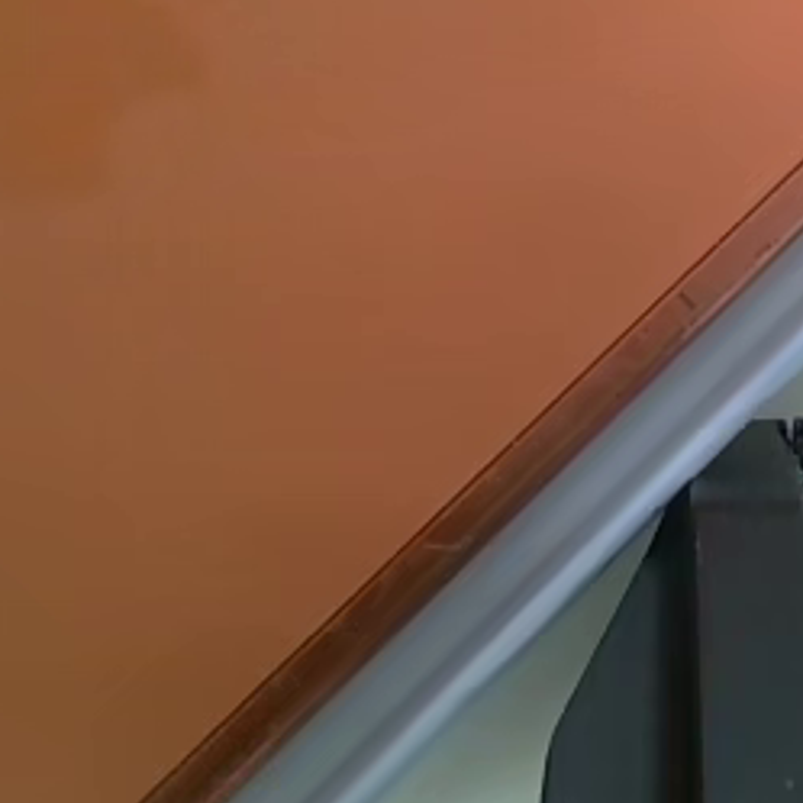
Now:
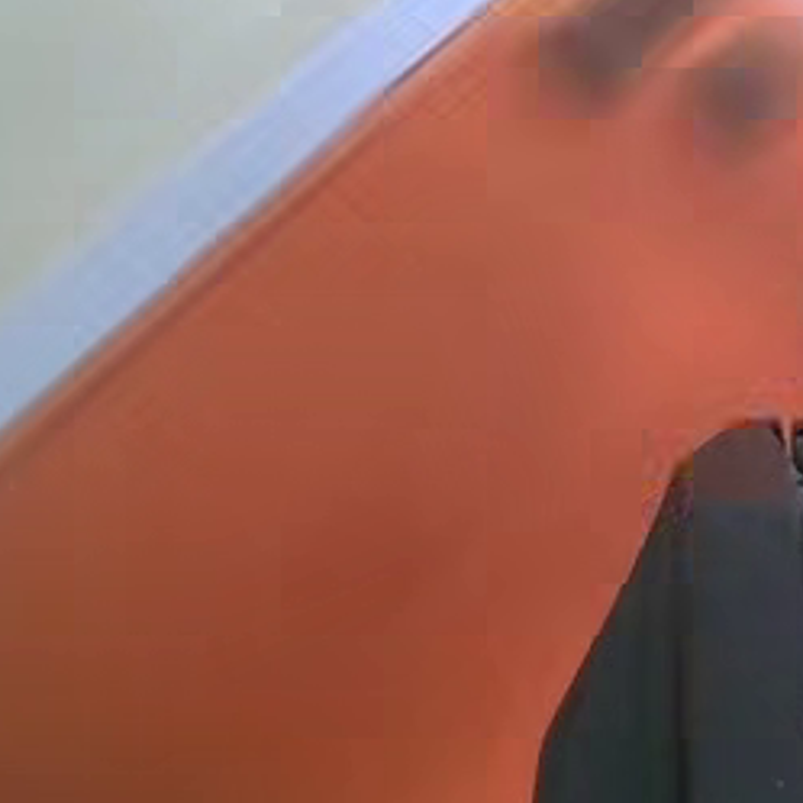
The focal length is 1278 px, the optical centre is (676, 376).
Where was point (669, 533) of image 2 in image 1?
on the gripper
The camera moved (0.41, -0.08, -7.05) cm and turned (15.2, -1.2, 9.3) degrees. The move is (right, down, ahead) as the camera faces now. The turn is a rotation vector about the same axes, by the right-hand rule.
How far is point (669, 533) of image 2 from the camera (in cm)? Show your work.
Match in image 1: it moves with the camera, so can't triangulate
Estimated depth ≈ 7.6 cm
